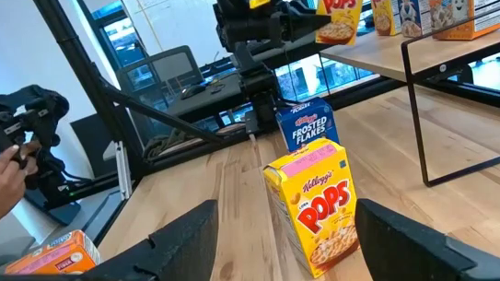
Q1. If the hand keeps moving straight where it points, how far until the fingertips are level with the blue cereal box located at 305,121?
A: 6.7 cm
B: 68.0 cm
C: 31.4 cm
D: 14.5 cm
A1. C

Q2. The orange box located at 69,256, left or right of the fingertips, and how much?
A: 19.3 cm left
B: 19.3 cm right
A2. A

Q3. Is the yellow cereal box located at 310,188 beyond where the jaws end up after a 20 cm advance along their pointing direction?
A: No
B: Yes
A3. A

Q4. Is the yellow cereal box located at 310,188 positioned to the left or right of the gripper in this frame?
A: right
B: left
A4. A

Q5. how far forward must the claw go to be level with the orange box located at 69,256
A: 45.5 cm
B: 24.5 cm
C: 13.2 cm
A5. C

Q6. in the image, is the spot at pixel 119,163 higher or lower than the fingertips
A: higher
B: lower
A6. A

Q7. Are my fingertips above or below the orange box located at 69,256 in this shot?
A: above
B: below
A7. A

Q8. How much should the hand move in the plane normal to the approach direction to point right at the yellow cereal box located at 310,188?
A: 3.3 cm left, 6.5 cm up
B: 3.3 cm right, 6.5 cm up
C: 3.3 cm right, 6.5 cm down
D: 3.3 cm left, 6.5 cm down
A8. C

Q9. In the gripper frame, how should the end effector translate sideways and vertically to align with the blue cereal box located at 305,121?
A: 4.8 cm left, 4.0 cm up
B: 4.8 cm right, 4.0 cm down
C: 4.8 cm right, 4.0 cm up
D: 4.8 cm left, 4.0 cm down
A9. B

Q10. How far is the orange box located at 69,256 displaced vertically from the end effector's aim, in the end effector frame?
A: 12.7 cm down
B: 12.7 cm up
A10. A

